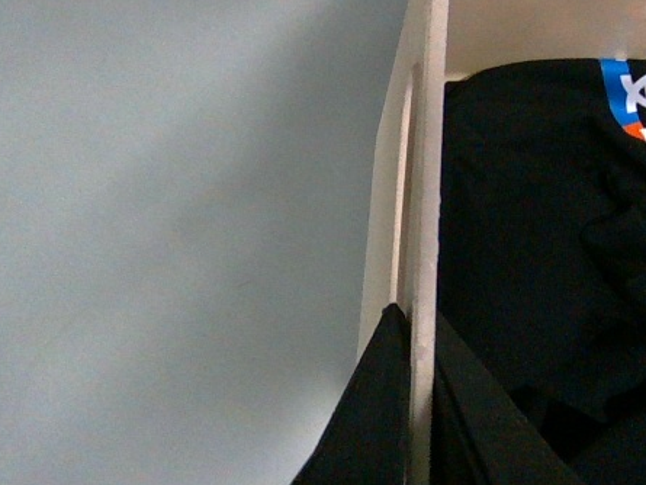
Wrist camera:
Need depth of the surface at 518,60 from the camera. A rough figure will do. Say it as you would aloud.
Twenty-eight centimetres
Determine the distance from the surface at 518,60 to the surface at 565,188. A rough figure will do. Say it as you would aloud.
Seven centimetres
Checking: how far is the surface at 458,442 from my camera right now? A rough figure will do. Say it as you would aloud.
Seven centimetres
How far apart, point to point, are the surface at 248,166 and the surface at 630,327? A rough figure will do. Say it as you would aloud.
Twenty-two centimetres
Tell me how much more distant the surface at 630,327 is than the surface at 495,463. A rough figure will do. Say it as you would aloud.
Twenty centimetres
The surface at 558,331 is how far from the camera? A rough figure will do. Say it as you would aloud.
Twenty-six centimetres
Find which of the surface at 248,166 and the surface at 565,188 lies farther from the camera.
The surface at 248,166
